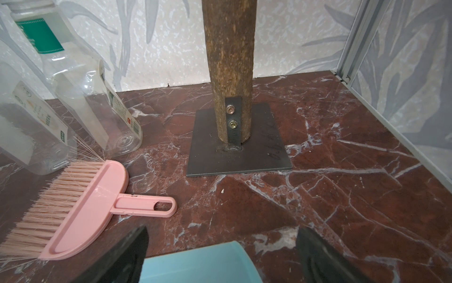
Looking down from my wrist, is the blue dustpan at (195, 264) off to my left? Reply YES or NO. YES
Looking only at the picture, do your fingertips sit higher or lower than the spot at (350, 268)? higher
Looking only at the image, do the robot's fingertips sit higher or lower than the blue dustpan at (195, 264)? higher
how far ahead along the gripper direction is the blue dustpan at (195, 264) ~24 mm
